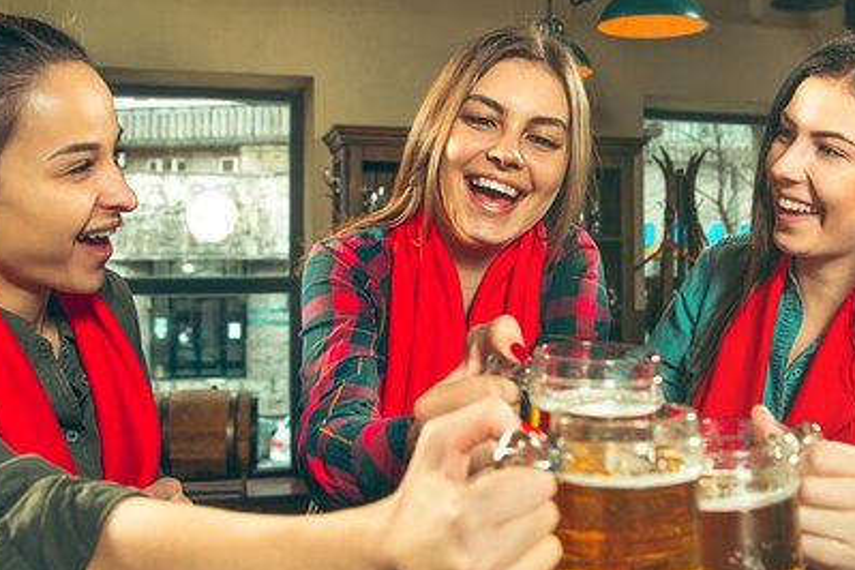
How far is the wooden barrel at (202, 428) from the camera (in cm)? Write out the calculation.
Edges: (162, 434), (258, 434)
Physical span ≈ 26.7 cm
Span in the image = 258 - 162 = 96 px
Focal length ≈ 1000 px
Distance = focal length * physical span / span in the image = 1000 * 26.7 / 96 = 278.1 cm
